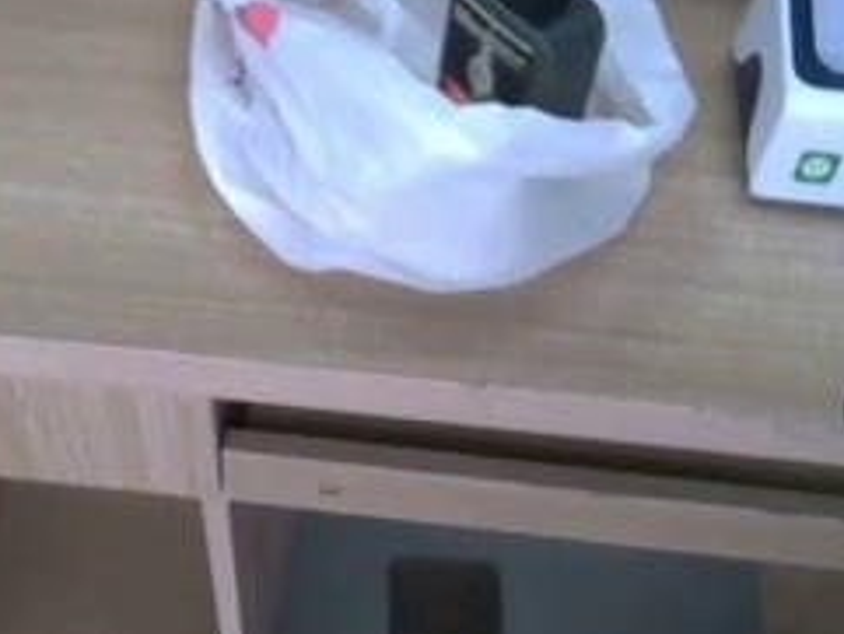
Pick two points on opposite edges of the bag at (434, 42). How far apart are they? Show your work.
Physical size ≈ 21.3 cm
Edges: (194, 42), (670, 42)
Size in pixels = 670 - 194 = 476 px
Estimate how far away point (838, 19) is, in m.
0.512
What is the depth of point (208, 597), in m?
1.067
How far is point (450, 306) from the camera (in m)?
0.497
